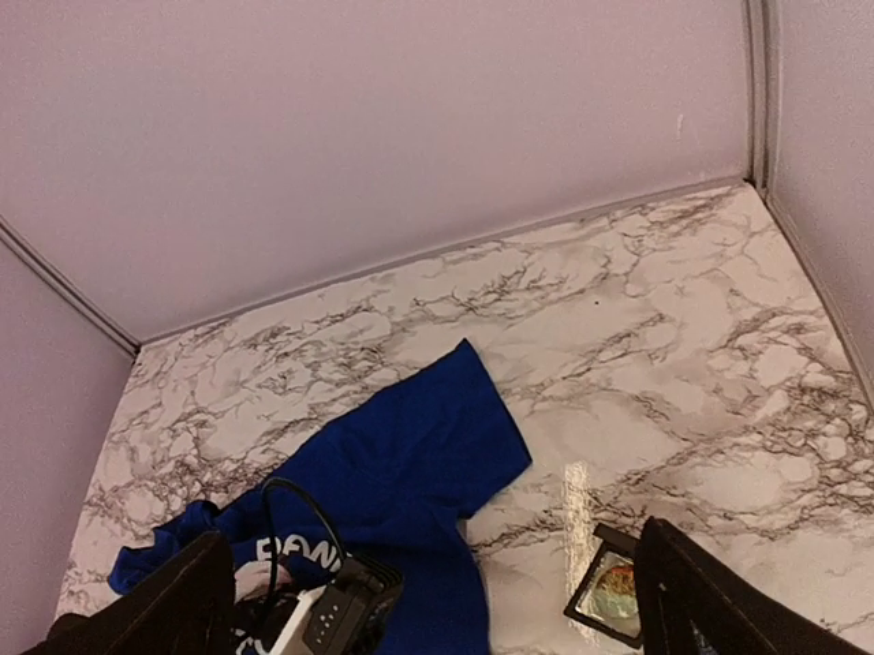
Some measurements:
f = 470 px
(1) Verify: width of the sleeve at (439, 435) > 340mm? Write 1 for yes and 0 for no.
Solution: 0
(2) How far back from the lens is the blue cloth at (414, 460)? Measure in millimetres.
Solution: 458mm
(3) Could you tell me how far apart the sleeve at (439, 435) and the blue cloth at (414, 460) really are? Measure in millimetres.
Solution: 35mm
